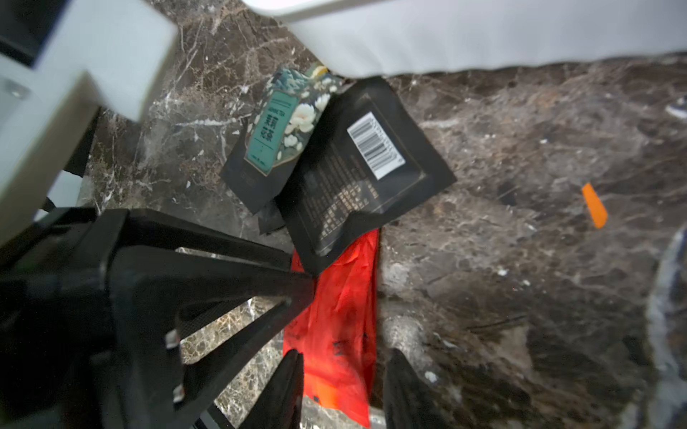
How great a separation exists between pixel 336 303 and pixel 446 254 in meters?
0.056

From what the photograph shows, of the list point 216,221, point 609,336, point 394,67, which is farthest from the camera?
point 216,221

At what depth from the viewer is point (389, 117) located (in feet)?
0.420

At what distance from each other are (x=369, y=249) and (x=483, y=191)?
0.186 ft

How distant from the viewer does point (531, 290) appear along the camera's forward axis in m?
0.093

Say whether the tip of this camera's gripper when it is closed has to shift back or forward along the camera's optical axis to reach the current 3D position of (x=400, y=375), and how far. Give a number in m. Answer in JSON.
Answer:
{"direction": "back", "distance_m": 0.021}

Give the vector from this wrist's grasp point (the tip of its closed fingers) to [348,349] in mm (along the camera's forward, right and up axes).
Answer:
(13, 3, -4)

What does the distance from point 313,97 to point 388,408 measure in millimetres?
141

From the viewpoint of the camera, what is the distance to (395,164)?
0.121m

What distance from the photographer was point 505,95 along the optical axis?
4.16 inches

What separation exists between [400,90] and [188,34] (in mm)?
271

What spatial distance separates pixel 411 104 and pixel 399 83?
1.5 centimetres

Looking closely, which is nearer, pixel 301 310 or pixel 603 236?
pixel 603 236

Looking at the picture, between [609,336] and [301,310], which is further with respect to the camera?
[301,310]

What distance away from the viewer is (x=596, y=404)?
8.1 centimetres

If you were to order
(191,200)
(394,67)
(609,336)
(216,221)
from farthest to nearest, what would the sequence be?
1. (191,200)
2. (216,221)
3. (394,67)
4. (609,336)

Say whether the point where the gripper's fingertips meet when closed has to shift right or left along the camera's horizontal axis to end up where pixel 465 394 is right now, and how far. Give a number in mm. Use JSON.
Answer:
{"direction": "right", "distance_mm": 52}

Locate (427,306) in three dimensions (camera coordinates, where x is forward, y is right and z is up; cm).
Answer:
(11.1, 4.1, -3.7)

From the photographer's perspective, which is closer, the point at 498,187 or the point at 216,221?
the point at 498,187

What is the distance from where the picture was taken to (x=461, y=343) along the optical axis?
4.04 inches

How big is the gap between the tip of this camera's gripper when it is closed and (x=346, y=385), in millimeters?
22

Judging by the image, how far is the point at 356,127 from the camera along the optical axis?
0.436 ft

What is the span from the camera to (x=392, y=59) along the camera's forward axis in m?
0.110

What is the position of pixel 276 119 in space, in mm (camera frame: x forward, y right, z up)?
(147, -38, 58)

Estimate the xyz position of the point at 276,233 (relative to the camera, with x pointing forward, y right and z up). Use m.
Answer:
(0.163, -0.042, -0.009)

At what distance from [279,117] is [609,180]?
0.153 meters

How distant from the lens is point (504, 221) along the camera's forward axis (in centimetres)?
10.0
